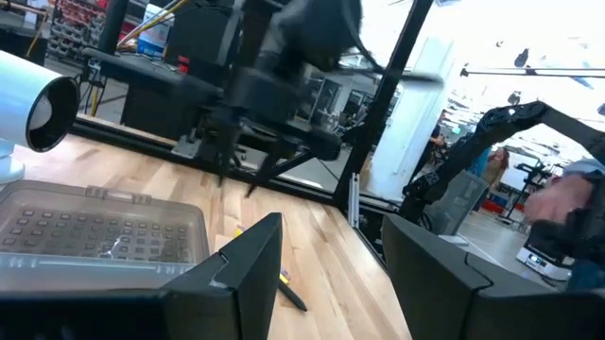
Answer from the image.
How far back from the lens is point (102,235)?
36.4cm
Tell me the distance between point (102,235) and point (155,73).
67.4cm
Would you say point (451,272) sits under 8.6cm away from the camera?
yes
